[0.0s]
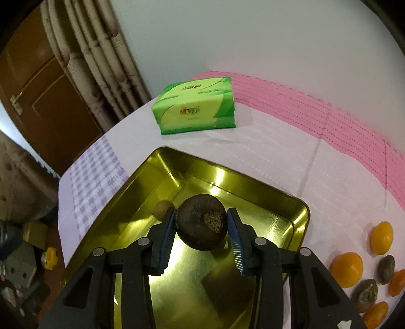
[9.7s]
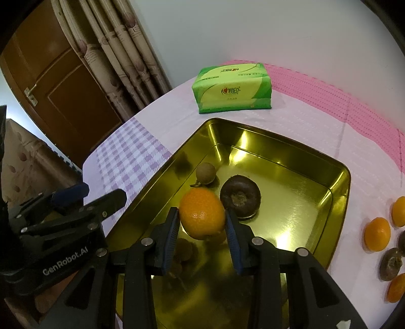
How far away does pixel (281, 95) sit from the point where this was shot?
Approximately 0.254 meters
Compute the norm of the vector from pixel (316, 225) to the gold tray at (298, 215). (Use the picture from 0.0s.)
Approximately 0.044 meters
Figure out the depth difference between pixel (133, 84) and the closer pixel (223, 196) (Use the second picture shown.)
Approximately 0.694 meters
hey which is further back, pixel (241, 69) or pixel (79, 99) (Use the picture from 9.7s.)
Pixel (79, 99)
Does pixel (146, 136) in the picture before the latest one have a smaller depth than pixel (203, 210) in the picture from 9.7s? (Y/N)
N
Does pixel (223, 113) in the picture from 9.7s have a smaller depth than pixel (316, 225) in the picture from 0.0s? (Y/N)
N
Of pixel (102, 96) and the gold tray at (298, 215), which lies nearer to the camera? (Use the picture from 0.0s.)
The gold tray at (298, 215)
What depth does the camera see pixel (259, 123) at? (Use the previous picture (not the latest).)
Approximately 0.239 meters
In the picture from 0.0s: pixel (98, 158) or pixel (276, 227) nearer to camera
Pixel (276, 227)
